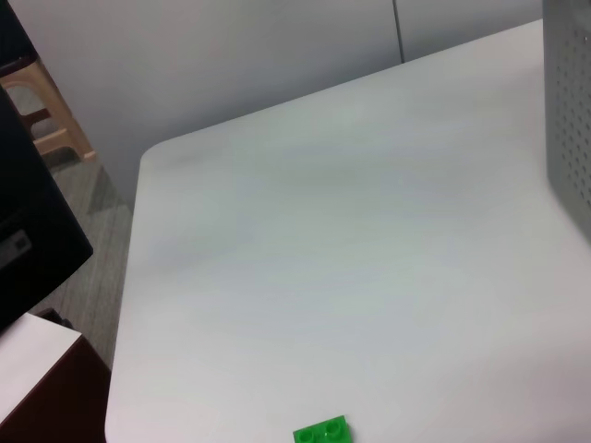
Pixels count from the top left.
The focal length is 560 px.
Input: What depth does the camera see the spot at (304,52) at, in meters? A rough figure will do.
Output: The spot at (304,52) sits 0.64 meters from the camera.
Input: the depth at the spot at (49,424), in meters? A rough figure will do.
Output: The z-distance from the camera to the spot at (49,424) is 0.71 meters.
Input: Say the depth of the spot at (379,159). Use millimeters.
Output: The range from the camera to the spot at (379,159) is 506 millimeters.
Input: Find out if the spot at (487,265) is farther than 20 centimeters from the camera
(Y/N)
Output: Y
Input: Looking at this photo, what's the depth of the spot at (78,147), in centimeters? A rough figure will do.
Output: The depth of the spot at (78,147) is 223 centimeters.
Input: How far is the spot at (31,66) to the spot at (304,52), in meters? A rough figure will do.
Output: The real-world distance between the spot at (31,66) and the spot at (304,52) is approximately 1.82 meters.
